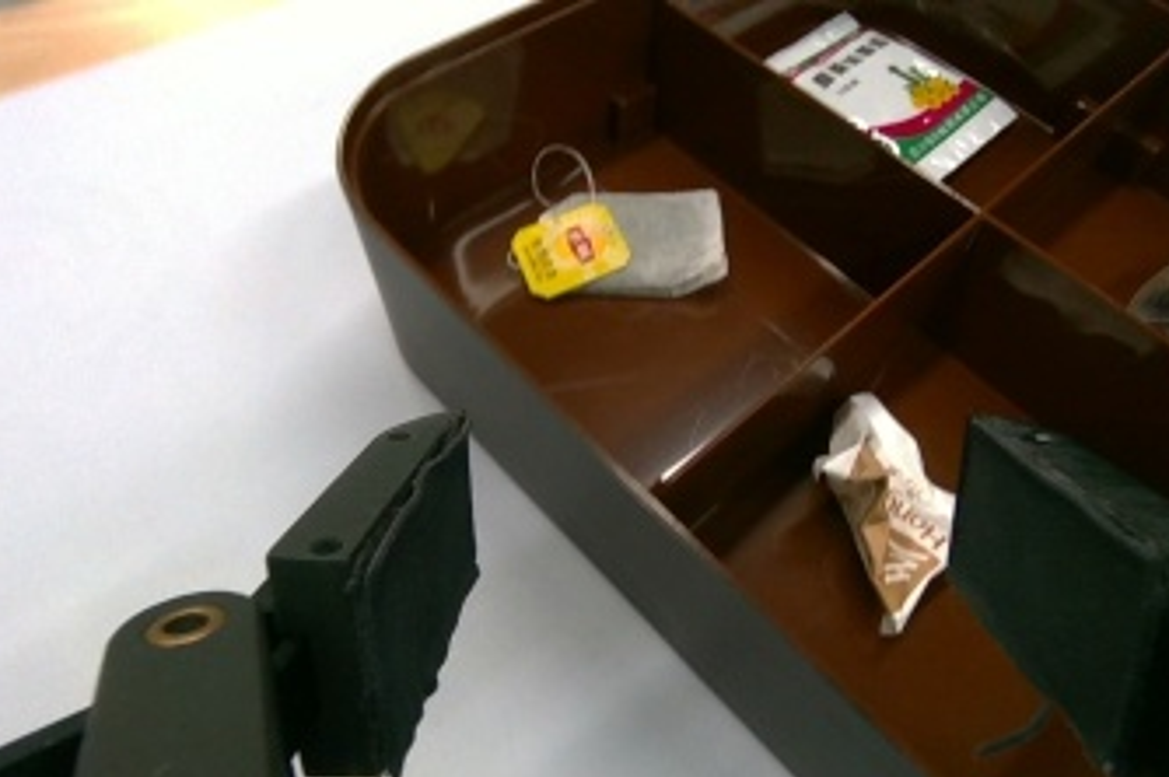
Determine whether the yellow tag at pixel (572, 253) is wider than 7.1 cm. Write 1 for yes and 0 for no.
0
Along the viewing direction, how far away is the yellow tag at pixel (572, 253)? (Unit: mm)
It's roughly 234 mm from the lens.
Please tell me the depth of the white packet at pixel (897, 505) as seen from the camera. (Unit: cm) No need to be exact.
19 cm or so.
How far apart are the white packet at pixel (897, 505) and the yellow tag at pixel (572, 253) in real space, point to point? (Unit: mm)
About 120 mm apart.
